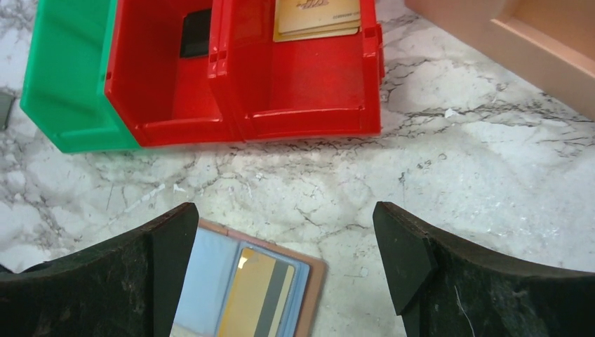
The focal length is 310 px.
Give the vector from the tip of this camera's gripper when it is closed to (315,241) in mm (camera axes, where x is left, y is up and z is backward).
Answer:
(-21, -45, -120)

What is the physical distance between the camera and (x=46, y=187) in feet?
1.307

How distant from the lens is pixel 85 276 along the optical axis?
69mm

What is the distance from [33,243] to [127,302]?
16.87 inches

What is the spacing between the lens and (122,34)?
0.926 feet

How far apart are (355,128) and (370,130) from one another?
12 mm

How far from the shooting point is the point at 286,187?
0.287m

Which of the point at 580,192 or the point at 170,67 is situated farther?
the point at 170,67

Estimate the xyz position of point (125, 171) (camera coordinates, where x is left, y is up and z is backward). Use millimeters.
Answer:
(206, -1, -357)

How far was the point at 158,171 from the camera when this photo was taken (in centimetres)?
34.0

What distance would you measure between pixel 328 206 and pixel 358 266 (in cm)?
5.6

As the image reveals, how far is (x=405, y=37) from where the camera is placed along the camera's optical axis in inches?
10.73

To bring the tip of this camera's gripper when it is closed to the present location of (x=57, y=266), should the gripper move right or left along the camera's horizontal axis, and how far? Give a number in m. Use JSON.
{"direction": "left", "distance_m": 0.052}

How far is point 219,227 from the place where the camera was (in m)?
0.297

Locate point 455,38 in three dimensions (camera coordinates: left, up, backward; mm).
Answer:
(-133, 113, -258)

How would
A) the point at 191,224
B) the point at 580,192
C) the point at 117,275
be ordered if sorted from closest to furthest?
the point at 117,275 → the point at 191,224 → the point at 580,192

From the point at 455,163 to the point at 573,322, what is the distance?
214mm

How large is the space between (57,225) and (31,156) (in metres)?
0.118

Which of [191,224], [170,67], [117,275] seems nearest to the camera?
[117,275]

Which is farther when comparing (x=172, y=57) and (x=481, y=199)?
(x=172, y=57)

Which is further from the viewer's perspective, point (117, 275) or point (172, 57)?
point (172, 57)

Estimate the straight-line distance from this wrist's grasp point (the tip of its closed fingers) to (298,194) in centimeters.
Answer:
13.3

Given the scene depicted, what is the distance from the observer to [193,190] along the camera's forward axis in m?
0.321

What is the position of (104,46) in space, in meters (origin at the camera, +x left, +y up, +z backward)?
(0.186, 0.118, -0.286)

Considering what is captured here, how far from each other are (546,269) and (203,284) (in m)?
0.277

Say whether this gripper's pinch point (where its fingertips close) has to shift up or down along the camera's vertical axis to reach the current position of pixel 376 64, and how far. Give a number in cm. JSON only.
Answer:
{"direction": "up", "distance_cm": 8.9}

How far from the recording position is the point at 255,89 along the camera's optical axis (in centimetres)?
27.3
